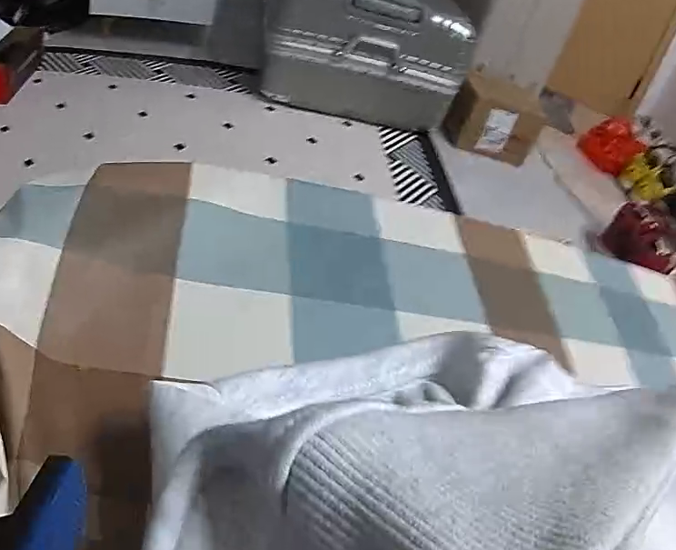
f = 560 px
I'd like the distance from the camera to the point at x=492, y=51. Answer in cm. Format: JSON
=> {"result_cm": 148.9}
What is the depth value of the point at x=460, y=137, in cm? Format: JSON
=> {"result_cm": 144.4}
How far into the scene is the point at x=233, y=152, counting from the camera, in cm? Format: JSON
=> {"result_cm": 112.7}
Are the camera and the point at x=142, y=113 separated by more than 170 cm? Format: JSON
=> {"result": false}
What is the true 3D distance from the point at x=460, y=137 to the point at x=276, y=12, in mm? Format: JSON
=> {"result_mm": 576}
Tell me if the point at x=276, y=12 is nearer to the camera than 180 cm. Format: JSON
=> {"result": true}
